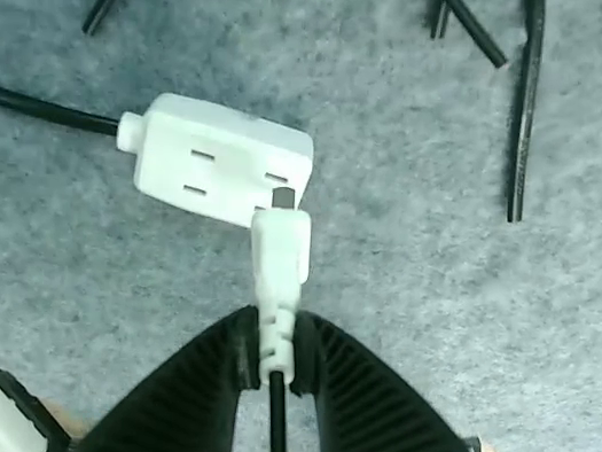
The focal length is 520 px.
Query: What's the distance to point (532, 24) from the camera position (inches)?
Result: 6 in
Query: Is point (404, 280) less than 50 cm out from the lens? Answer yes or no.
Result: Yes
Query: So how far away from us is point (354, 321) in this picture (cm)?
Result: 21 cm
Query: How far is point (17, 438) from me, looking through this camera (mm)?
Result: 228 mm
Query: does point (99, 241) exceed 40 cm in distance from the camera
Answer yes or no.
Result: No
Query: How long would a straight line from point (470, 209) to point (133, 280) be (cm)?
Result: 13 cm
